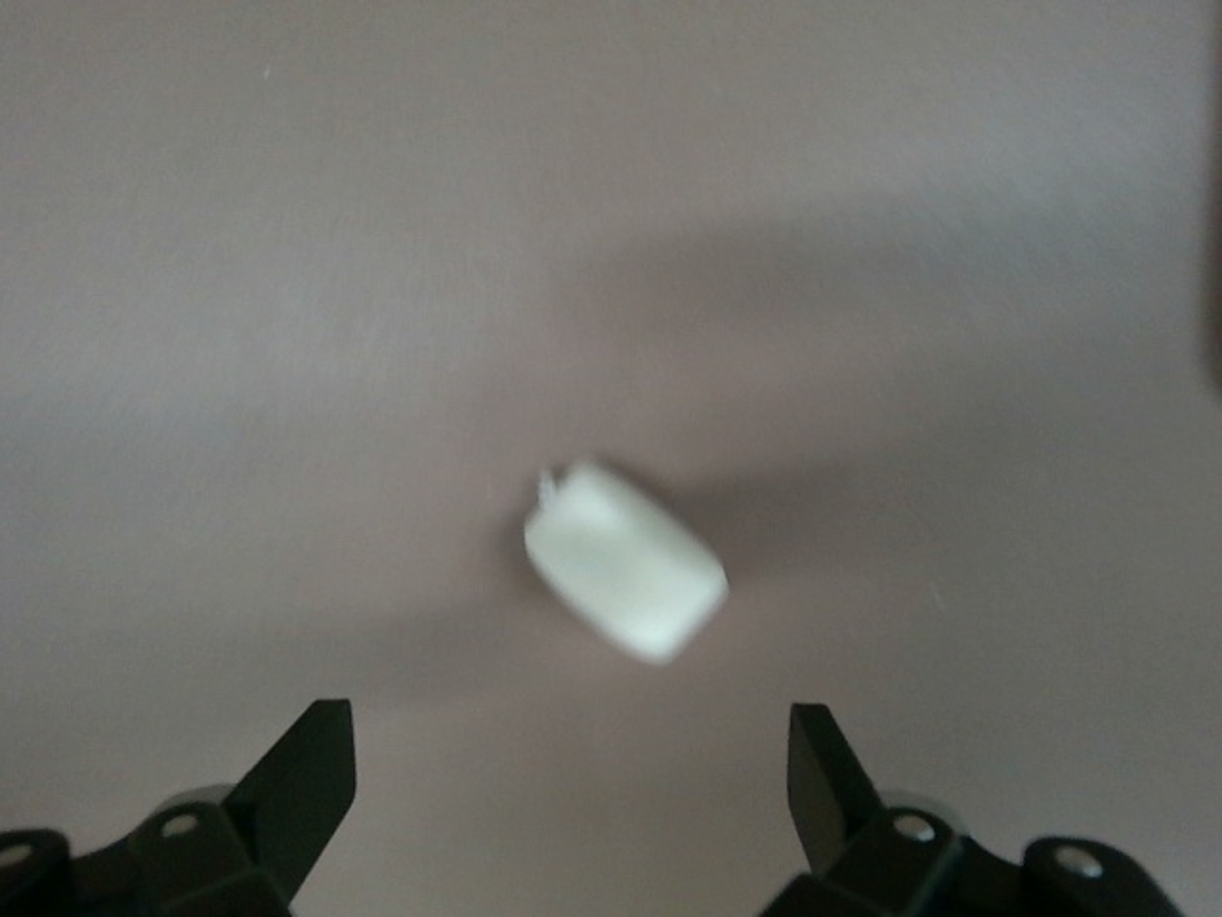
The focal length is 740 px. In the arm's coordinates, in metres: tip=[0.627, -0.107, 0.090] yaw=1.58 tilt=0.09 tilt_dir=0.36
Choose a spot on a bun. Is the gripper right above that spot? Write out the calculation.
Bun: at (629, 558)
Where the gripper would land: (579, 591)
Error right in the picture ≈ 0.017 m
Error up in the picture ≈ 0.021 m
Picture right, in the arm's axes = (cos(yaw), sin(yaw)) = (cos(1.58), sin(1.58)) = (-0.009, 1.000)
Picture up, in the arm's axes = (-sin(yaw), cos(yaw)) = (-1.000, -0.009)
Move = error right * picture right + error up * picture up = 0.017 * (-0.009, 1.000) + 0.021 * (-1.000, -0.009) = (-0.021, 0.017) m
Target = tip + move = (0.627, -0.107) + (-0.021, 0.017) = (0.606, -0.090) m
Length of the move = sqrt((-0.021)^2 + 0.017^2) = 0.027 m
Lined up (within 0.02 m)? 0.027 >= 0.02, so no
